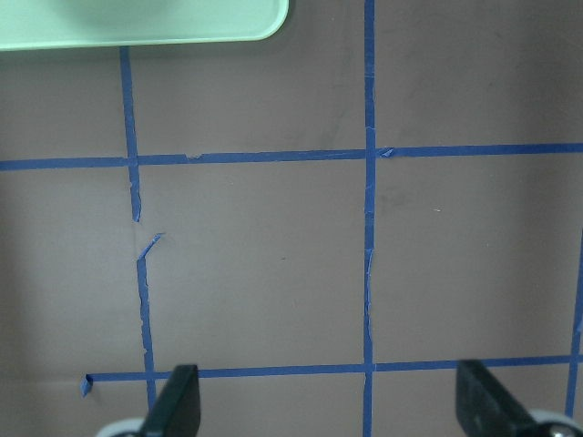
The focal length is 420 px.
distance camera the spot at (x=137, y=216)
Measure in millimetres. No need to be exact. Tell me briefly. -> 436 millimetres, roughly.
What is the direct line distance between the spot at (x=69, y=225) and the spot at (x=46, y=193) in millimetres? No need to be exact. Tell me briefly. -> Just about 39 millimetres.
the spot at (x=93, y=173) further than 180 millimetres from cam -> Yes.
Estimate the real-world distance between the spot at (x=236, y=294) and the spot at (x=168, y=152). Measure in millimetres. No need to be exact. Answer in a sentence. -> I get 164 millimetres.
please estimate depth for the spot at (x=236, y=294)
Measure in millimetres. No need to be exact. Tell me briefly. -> Close to 454 millimetres.
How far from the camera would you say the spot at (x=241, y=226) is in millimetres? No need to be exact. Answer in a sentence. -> That's 441 millimetres.
